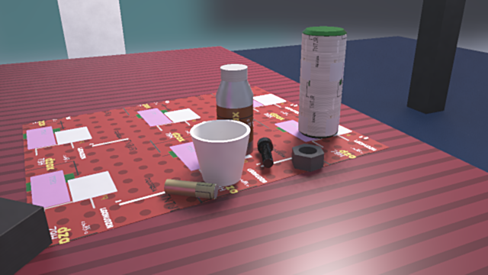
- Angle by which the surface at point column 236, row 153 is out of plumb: 10°
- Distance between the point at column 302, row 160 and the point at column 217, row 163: 4 inches
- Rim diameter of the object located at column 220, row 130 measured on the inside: 2 inches
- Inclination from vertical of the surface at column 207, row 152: 10°
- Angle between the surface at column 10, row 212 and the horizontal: 0°
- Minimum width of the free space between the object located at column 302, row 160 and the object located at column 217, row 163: 2 inches
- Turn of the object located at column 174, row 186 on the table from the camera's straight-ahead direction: 77°
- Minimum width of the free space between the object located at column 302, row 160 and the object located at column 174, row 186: 4 inches
